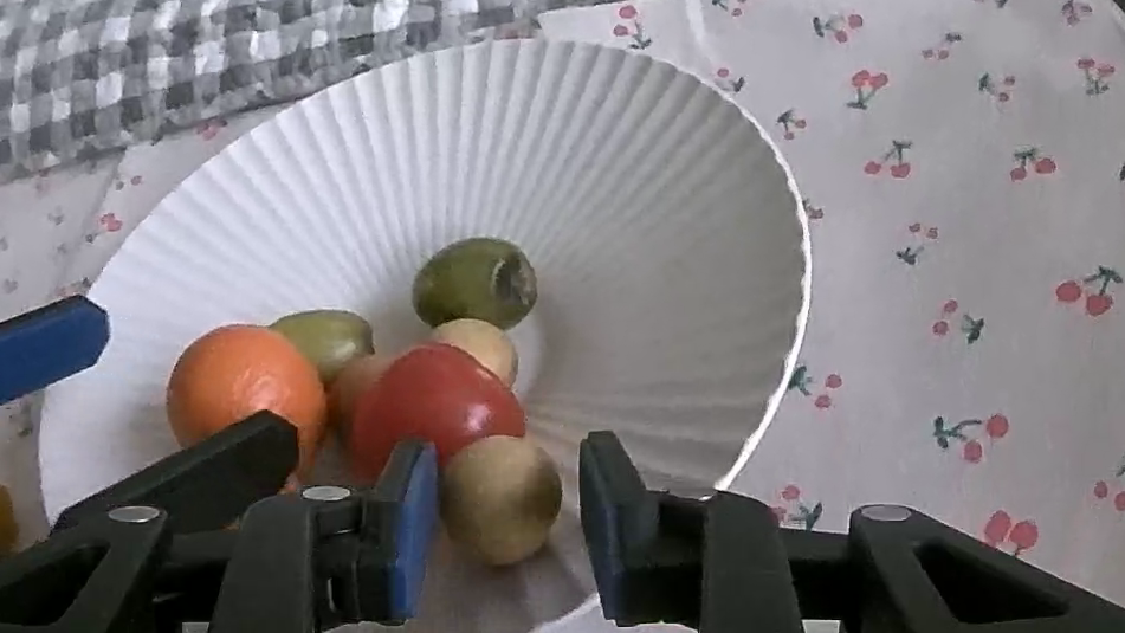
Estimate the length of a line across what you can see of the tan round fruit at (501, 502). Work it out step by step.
True span ≈ 2.6 cm
Edges: (500, 568), (503, 436)
Span in pixels = √((503 − 500)² + (568 − 436)²) = 132 px
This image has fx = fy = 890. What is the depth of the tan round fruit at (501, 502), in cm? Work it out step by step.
Distance from the camera = focal length × true span ÷ span in pixels = 890 × 2.6 ÷ 132 = 17.5 cm
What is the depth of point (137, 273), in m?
0.276
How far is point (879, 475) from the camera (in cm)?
18.7
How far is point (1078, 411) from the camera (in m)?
0.171
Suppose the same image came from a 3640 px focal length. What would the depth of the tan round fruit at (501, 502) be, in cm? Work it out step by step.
Distance from the camera = focal length × true span ÷ span in pixels = 3640 × 2.6 ÷ 132 = 71.7 cm
